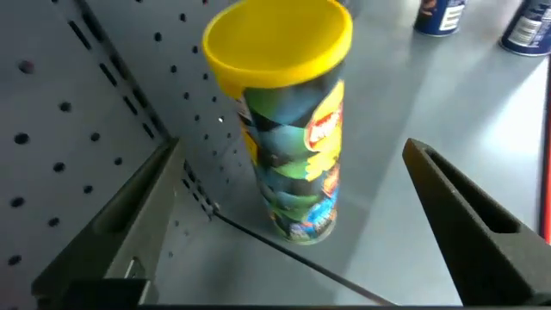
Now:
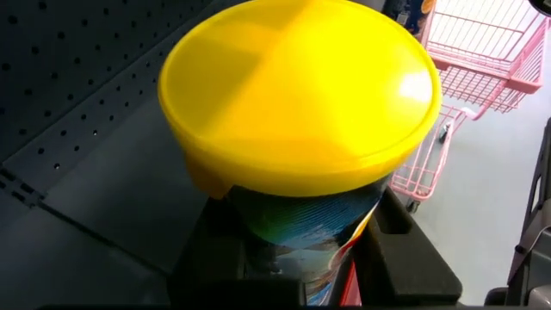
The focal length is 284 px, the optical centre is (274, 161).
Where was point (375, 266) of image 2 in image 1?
on the gripper
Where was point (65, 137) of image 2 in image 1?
[234, 155]
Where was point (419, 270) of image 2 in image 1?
on the gripper
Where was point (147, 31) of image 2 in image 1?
hidden
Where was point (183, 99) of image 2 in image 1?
moved
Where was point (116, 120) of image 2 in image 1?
hidden
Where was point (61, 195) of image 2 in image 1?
[233, 207]
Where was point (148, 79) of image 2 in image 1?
hidden
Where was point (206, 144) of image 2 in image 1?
moved
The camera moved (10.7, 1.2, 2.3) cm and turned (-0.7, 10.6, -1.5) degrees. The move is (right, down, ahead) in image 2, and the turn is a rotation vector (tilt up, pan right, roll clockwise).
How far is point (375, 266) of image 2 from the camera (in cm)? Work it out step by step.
Same point in image 1: it moves with the camera, so can't triangulate
Depth ~ 7.9 cm
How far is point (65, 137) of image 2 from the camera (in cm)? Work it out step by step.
Same point in image 1: (234, 155)
Lens distortion: small
Corrected for the turn = (234, 155) rotated by (0.7, -10.6, 1.5) degrees = (179, 149)
Disparity in x = 179 - 65 = 114 px
Pixels from centre = 179 - 274 = -95 px
Depth = (focal length * move right - pixels from centre * move ahead) / disparity = (284 * 10.7 - (-95) * 2.3) / 114 = (3038.8 - (-218.5)) / 114 = 3257.3 / 114 = 28.6 cm
